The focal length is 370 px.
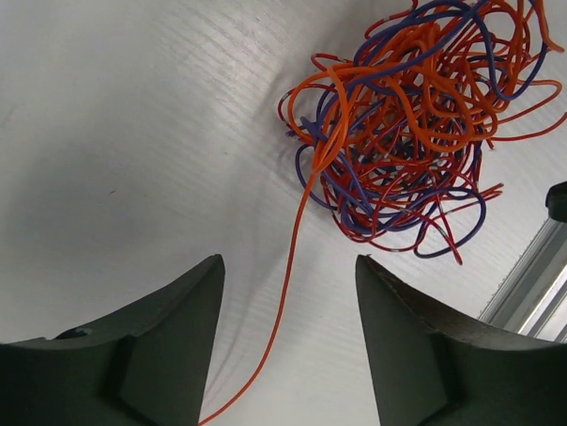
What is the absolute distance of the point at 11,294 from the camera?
153mm

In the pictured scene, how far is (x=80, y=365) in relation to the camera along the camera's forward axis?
5.1 cm

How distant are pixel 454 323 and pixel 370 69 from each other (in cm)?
8.2

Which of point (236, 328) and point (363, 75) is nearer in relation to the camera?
point (363, 75)

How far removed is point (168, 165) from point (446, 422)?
133 mm

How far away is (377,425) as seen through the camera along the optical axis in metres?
0.236

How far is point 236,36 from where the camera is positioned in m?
0.149

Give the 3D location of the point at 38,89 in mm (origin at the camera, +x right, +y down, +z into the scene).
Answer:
(-90, -45, 137)

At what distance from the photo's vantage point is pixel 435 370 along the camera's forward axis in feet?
0.214

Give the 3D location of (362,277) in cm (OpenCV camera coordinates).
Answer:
(2.9, 2.4, 13.4)

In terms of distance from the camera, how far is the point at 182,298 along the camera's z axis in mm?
98

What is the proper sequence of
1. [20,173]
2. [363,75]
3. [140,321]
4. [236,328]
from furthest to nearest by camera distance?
[236,328] → [20,173] → [363,75] → [140,321]

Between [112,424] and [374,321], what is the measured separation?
0.252 ft

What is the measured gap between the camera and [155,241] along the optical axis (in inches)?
6.42

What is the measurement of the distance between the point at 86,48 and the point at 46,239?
0.076m

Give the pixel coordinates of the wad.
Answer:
[412, 123]

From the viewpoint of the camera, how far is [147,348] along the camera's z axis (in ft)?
0.241

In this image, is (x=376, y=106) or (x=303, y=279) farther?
(x=303, y=279)
